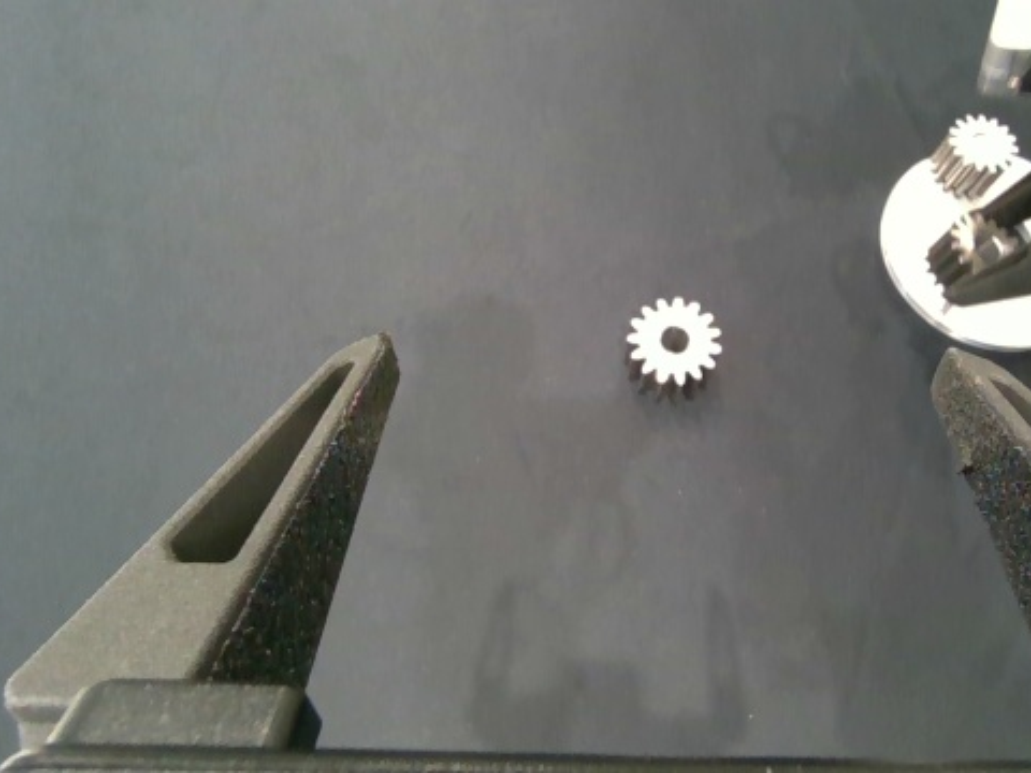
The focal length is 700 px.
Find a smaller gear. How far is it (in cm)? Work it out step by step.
Position in the image: (673, 340)
Opposite edges: (657, 393), (687, 303)
Apparent span = sqrt((687 - 657)**2 + (393 - 303)**2) = 95 px
Actual span ~ 5.3 cm
Depth = focal length * actual span / apparent span = 700 * 5.3 / 95 = 39.1 cm
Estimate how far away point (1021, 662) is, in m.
0.356
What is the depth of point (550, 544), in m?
0.366
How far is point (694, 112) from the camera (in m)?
0.464
